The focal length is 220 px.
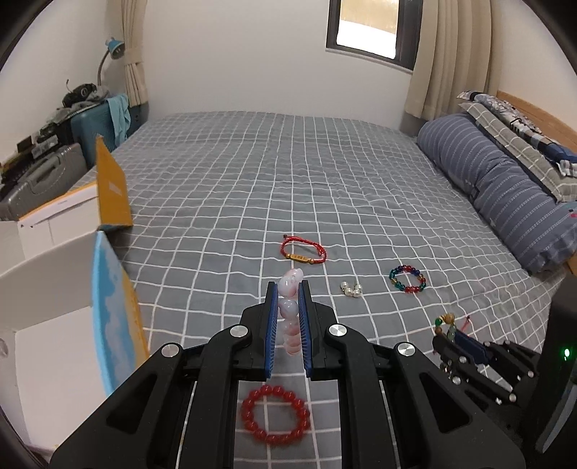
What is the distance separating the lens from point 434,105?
0.807 metres

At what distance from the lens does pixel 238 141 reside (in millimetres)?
803

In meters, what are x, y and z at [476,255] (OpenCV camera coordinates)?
(0.466, 0.044, 0.397)

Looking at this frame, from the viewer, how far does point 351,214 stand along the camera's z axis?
48.8 cm

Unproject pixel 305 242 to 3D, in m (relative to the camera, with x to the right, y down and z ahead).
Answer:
(0.032, 0.009, 0.374)

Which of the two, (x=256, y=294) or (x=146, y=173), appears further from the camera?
(x=146, y=173)

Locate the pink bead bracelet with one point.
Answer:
(289, 312)

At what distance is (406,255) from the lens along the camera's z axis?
0.387 m

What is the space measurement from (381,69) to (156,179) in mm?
1168

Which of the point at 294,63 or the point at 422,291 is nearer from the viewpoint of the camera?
the point at 422,291

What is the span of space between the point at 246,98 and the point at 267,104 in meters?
0.120

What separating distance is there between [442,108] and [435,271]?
3.439ft

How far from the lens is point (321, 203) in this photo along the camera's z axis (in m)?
0.512

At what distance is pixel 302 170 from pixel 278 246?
351mm

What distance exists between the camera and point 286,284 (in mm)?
126

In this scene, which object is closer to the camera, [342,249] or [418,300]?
[418,300]

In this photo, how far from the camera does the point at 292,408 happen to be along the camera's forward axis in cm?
19.0

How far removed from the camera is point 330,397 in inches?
7.87
